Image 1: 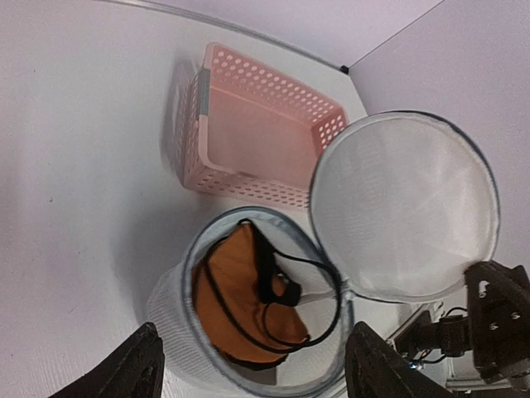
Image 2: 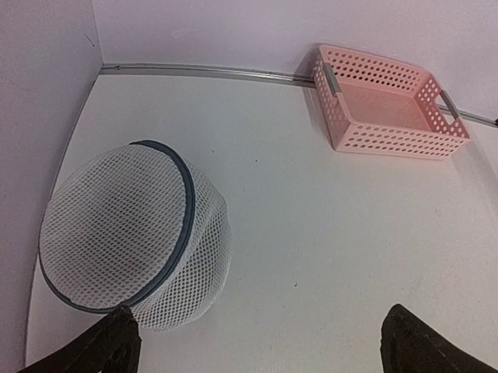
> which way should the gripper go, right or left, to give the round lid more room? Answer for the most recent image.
right
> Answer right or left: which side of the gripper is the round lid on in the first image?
right
